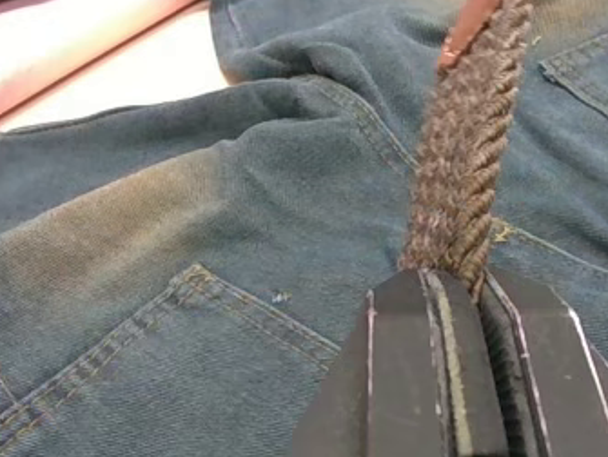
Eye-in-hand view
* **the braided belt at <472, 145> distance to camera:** 0.094 m
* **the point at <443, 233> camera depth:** 0.095 m
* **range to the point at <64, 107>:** 0.443 m
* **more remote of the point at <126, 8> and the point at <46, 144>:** The point at <126, 8>
